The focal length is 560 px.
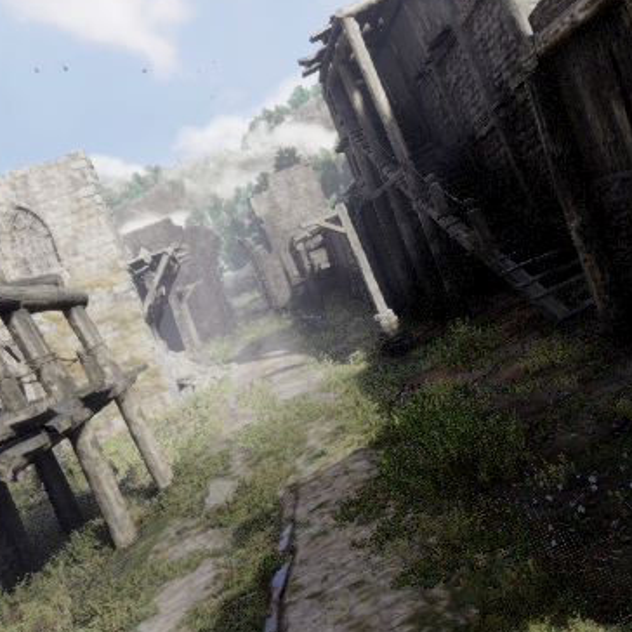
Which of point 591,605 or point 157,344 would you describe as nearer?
point 591,605

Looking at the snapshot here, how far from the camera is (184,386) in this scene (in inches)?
1059

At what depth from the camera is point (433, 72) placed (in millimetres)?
16896

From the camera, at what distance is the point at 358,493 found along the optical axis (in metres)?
7.58

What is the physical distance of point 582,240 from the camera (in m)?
9.02

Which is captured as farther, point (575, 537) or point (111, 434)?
point (111, 434)

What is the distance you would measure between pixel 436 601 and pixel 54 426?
20.9 feet

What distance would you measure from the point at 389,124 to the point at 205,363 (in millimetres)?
17162

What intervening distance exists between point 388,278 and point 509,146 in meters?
12.6

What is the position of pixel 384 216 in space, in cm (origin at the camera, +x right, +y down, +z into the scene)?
(266, -398, 2135)

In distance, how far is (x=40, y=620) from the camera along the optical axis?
8.36 meters

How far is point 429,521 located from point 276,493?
3501mm

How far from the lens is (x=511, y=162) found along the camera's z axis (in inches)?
573

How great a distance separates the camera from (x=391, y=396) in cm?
1222

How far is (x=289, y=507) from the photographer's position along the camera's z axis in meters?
8.25

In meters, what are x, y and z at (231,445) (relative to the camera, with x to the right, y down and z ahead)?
(-1.91, 2.79, 13.10)

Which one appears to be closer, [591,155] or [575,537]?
[575,537]

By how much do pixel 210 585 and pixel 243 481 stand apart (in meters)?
3.29

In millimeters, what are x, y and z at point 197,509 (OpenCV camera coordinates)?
(-1939, 3038, 9610)

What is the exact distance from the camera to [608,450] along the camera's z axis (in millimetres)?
6273

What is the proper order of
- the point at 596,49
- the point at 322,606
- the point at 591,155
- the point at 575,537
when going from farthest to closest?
the point at 591,155 → the point at 596,49 → the point at 322,606 → the point at 575,537

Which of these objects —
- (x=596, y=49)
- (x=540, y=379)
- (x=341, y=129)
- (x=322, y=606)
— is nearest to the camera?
(x=322, y=606)

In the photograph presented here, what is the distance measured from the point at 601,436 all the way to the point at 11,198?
2218 cm
